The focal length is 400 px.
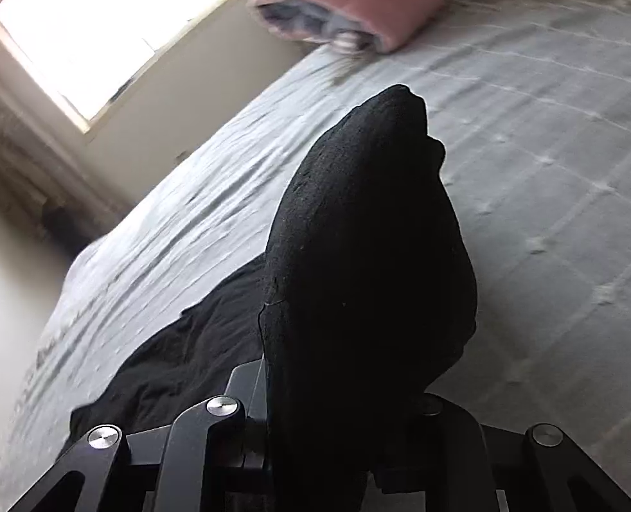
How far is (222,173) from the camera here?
0.97 meters

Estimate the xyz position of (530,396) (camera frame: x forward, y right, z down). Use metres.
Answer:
(0.193, 0.122, 0.083)

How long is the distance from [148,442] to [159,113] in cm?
267.6

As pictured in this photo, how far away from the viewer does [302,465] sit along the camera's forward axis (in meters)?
0.07

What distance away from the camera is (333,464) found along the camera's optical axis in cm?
7.5

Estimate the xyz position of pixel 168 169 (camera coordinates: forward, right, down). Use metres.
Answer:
(2.539, -1.012, -0.579)

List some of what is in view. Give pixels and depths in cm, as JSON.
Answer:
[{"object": "black garment", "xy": [369, 264], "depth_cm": 8.1}]

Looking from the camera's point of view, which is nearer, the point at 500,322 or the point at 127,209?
the point at 500,322

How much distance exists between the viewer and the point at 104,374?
630 millimetres

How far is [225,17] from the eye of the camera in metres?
2.17

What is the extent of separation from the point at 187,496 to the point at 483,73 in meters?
0.56

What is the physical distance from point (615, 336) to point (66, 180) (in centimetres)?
276.5

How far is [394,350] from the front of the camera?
8.1 centimetres

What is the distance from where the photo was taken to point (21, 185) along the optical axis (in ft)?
6.27

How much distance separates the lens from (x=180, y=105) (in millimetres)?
2369

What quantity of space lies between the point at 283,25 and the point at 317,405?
1.29 meters

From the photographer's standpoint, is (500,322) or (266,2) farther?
(266,2)

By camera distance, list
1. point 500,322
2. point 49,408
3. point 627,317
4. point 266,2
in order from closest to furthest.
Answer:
point 627,317
point 500,322
point 49,408
point 266,2
